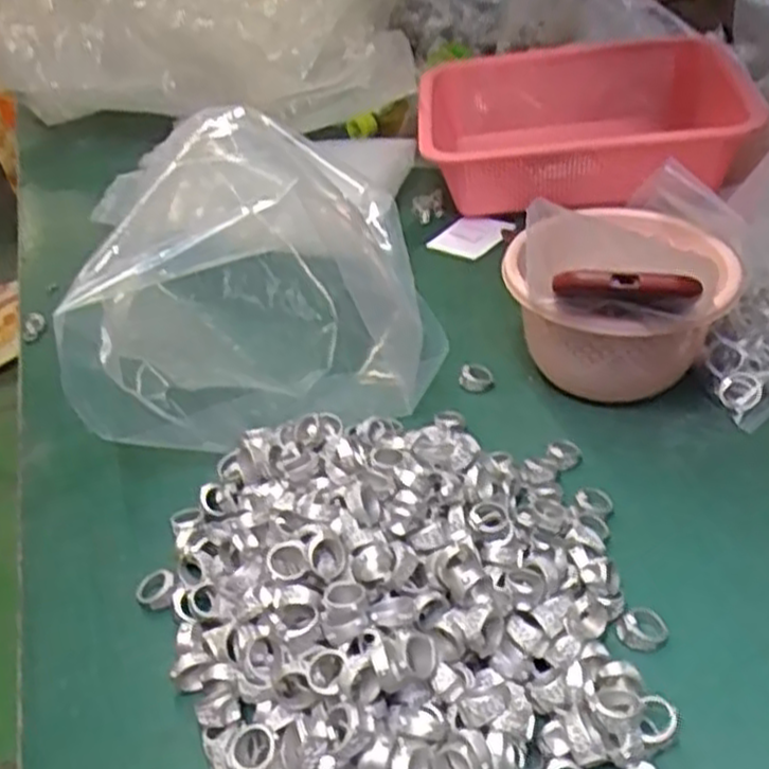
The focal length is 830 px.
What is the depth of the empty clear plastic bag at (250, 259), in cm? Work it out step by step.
Edges: (53, 328), (443, 328)
Actual size ≈ 27.1 cm
Apparent size = 443 - 53 = 390 px
Depth = focal length * actual size / apparent size = 830 * 27.1 / 390 = 57.7 cm
